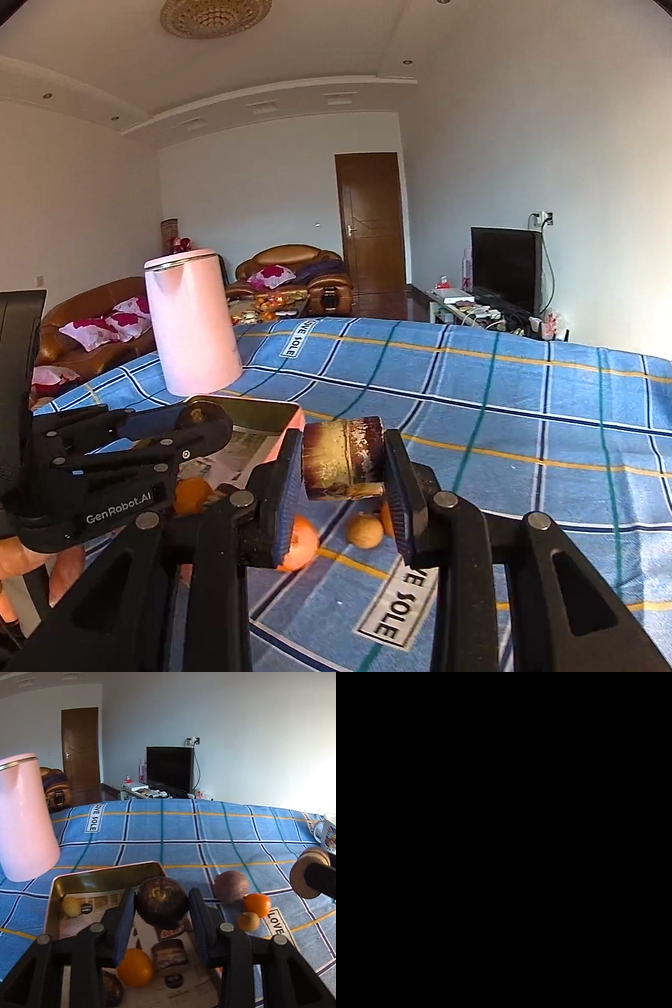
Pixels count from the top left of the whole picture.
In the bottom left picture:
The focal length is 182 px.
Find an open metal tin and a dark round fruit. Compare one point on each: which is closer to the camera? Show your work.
Open metal tin: at (104, 879), depth ≈ 24.1 cm
Dark round fruit: at (162, 902), depth ≈ 11.3 cm
Comparison: 11.3 < 24.1
Answer: dark round fruit
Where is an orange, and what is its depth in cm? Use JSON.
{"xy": [135, 968], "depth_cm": 13.4}
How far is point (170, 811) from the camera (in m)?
0.418
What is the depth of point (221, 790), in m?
1.519
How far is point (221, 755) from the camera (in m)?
1.376
